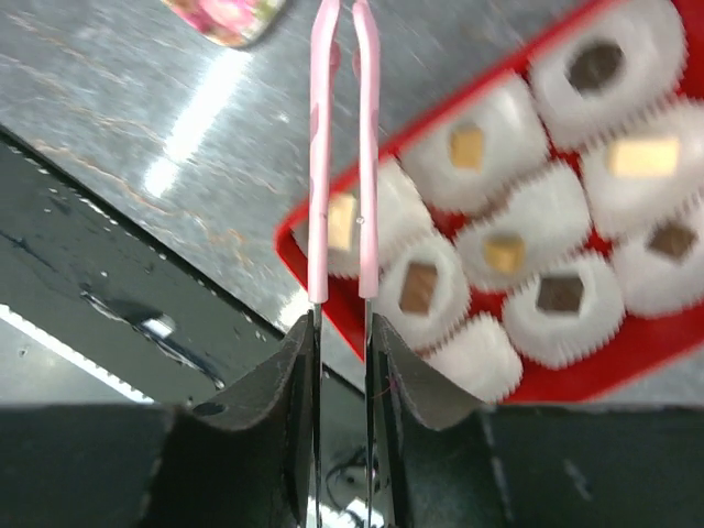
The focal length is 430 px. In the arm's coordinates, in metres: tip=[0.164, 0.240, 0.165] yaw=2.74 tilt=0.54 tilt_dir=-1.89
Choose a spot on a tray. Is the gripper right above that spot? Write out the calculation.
Tray: at (644, 345)
Where the gripper would land: (357, 228)
Error right in the image ≈ 0.186 m
Error up in the image ≈ -0.072 m
Image right, in the arm's axes = (cos(yaw), sin(yaw)) = (cos(2.74), sin(2.74)) = (-0.920, 0.391)
Image up, in the arm's axes = (-sin(yaw), cos(yaw)) = (-0.391, -0.920)
Move = error right × image right + error up × image up = 0.186 × (-0.920, 0.391) + (-0.072) × (-0.391, -0.920) = (-0.143, 0.139) m
New position = tip + move = (0.164, 0.240) + (-0.143, 0.139) = (0.021, 0.379) m
Length of the move = √((-0.143)² + 0.139²) = 0.199 m
Lined up (within 0.02 m)? 0.199 ≥ 0.02, so no
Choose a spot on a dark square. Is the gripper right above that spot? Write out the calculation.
Dark square: at (561, 292)
Where the gripper would land: (357, 228)
Error right in the image ≈ 0.142 m
Error up in the image ≈ -0.047 m
Image right, in the arm's axes = (cos(yaw), sin(yaw)) = (cos(2.74), sin(2.74)) = (-0.920, 0.391)
Image up, in the arm's axes = (-sin(yaw), cos(yaw)) = (-0.391, -0.920)
Move = error right × image right + error up × image up = 0.142 × (-0.920, 0.391) + (-0.047) × (-0.391, -0.920) = (-0.112, 0.099) m
New position = tip + move = (0.164, 0.240) + (-0.112, 0.099) = (0.052, 0.339) m
Length of the move = √((-0.112)² + 0.099²) = 0.149 m
Lined up (within 0.02 m)? 0.149 ≥ 0.02, so no
